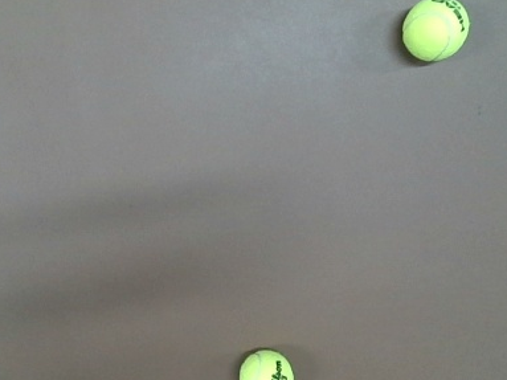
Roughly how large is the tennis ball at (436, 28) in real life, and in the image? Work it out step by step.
True size ≈ 6.5 cm
Edge pixels: (414, 6), (457, 49)
Size in pixels = √((457 - 414)² + (49 - 6)²) = 61 px
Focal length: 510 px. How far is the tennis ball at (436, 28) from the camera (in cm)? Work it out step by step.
Distance from the camera = focal length · true size / size in pixels = 510 · 6.5 / 61 = 54.3 cm
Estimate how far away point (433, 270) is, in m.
0.647
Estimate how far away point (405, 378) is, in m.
0.679
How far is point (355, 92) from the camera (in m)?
0.602
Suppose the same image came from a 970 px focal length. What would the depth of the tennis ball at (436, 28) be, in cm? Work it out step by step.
Distance from the camera = focal length · true size / size in pixels = 970 · 6.5 / 61 = 103.4 cm
